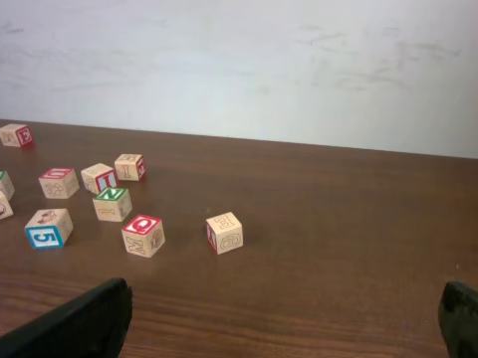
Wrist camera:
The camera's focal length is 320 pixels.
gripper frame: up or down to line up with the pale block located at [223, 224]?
down

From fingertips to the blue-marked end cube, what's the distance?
about 35.1 centimeters

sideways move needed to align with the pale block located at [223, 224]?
left 6.7 centimeters

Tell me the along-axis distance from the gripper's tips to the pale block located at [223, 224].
about 22.6 centimeters

